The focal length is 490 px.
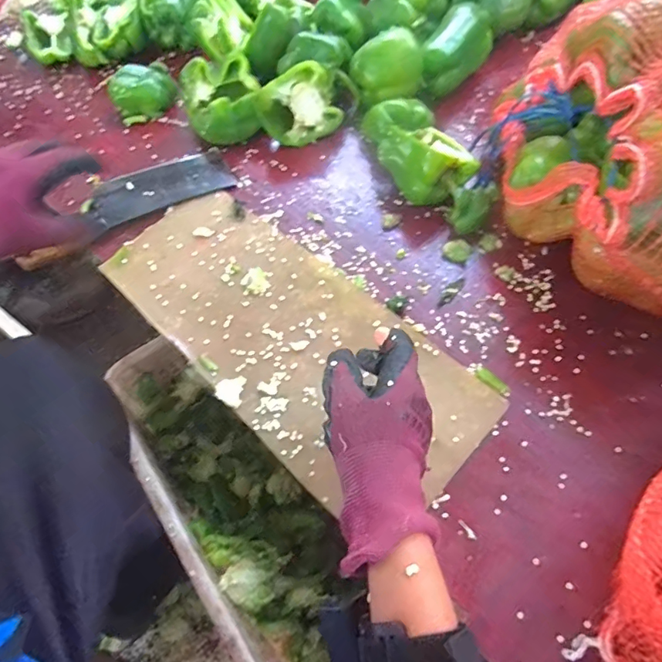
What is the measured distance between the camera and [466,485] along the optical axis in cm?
42.5

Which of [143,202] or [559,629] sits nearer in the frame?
[559,629]

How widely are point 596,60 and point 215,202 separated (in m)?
0.405

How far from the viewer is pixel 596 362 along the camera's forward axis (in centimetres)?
47.5

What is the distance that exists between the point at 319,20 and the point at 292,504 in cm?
60.0

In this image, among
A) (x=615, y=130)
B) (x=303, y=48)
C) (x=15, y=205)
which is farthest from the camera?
(x=303, y=48)

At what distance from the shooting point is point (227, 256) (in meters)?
0.547

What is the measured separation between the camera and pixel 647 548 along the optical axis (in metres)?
0.345

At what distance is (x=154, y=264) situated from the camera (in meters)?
0.546

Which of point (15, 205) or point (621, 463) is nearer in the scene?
point (15, 205)

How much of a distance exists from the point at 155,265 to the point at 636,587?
0.521m

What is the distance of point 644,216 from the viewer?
1.231 ft

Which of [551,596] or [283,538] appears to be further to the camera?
[283,538]

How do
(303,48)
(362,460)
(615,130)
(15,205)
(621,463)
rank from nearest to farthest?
(362,460) → (15,205) → (615,130) → (621,463) → (303,48)

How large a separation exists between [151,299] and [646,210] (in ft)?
1.522

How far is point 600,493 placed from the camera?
16.43 inches

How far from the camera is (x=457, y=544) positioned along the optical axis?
15.93 inches

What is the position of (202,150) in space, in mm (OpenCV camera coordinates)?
(-164, -230, 622)

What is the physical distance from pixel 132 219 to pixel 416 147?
33.5cm

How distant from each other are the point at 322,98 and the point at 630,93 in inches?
13.42

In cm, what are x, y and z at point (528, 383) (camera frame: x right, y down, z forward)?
(19.0, 5.1, 46.7)

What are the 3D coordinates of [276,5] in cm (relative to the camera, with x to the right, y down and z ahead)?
(-6.7, -39.8, 59.8)

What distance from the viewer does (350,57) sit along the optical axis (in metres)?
0.610
